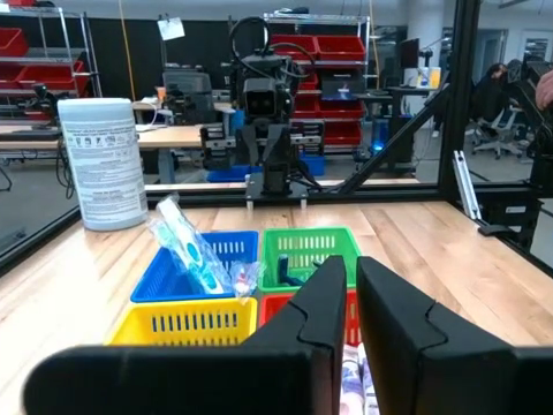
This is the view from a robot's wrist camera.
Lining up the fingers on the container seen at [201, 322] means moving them 0.115 metres left and 0.151 metres down.
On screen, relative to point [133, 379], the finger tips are higher.
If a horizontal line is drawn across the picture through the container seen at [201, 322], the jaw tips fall above it.
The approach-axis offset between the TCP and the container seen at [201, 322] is 0.182 metres.
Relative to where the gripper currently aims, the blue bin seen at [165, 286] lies 0.170 metres left and 0.150 metres down.
